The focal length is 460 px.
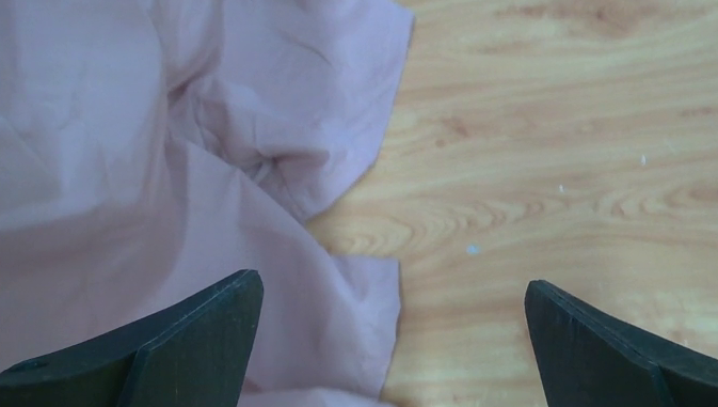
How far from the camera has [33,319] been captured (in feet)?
0.626

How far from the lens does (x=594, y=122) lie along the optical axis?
0.353 metres

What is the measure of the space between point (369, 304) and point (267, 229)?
98 mm

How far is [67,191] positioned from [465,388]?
0.259 meters

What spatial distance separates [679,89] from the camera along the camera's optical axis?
13.55 inches

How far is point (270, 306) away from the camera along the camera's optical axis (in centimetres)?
34.7

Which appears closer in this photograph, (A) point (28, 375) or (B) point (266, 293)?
(A) point (28, 375)

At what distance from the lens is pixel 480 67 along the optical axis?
39.8cm

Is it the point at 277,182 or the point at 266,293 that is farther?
the point at 277,182

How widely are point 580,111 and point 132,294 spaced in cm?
34.1

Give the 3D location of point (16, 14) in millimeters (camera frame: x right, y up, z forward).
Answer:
(-133, 73, 193)

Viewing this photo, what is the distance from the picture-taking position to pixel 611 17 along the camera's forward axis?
1.255 feet

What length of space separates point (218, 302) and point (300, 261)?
8.70 inches

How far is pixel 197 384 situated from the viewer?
10.5cm

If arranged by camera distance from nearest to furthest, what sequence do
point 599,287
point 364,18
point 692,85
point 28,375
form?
point 28,375
point 599,287
point 692,85
point 364,18

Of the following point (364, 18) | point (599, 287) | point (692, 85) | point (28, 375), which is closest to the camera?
point (28, 375)

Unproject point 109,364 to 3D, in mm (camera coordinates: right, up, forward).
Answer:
(-41, -26, 77)

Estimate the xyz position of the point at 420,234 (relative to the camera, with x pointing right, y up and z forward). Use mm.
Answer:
(49, -24, 358)

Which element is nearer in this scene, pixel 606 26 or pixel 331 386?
pixel 331 386

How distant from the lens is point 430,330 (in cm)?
32.9

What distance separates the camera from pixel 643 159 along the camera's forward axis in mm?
332

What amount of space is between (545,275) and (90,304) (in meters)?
0.280

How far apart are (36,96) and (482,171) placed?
11.22 inches
